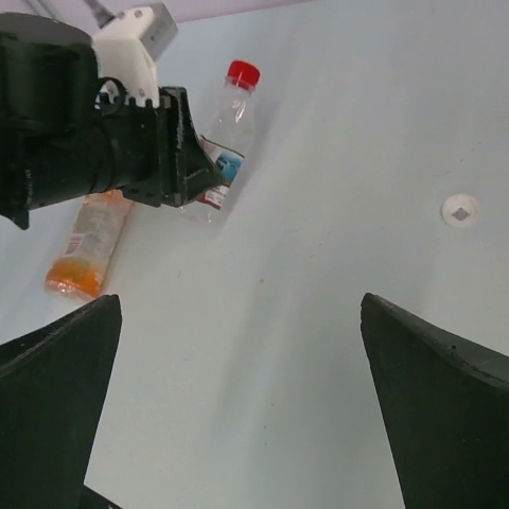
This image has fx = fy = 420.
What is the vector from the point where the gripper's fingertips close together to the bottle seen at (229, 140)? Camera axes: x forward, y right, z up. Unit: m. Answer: [0.329, -0.013, 0.151]
